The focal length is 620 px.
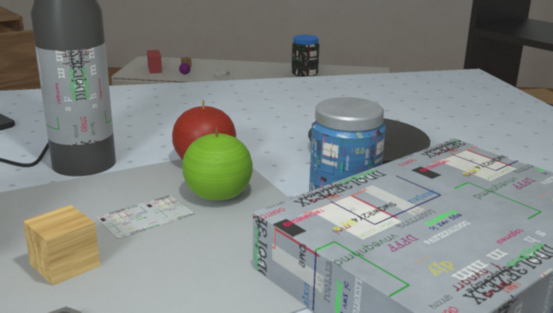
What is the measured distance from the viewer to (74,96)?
696mm

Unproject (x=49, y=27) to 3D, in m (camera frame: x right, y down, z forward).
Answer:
(-0.243, -0.138, 0.665)

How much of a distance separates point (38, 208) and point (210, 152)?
0.192m

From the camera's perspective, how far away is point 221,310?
0.501 metres

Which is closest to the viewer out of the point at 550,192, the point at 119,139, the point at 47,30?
the point at 550,192

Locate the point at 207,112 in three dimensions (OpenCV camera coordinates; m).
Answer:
(-0.082, -0.052, 0.732)

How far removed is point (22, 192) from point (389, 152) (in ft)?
1.458

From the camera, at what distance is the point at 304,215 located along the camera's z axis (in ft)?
1.745

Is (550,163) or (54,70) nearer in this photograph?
(54,70)

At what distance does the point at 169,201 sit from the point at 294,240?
0.711ft

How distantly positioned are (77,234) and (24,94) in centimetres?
56.7

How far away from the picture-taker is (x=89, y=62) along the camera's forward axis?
69.0 cm

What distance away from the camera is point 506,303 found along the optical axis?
0.425 metres

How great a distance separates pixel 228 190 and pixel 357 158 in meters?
0.137

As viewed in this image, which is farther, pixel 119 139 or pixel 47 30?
pixel 119 139

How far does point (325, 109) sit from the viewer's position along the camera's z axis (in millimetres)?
640

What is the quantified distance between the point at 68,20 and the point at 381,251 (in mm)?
415

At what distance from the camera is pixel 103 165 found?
74.4 centimetres

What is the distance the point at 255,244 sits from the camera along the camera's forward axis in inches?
21.51

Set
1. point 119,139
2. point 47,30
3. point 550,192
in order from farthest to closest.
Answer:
point 119,139
point 47,30
point 550,192

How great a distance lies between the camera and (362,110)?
64.0 cm

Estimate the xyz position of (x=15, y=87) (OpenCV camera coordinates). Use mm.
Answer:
(-601, -160, 1436)

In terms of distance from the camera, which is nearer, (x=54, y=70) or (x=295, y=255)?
(x=295, y=255)
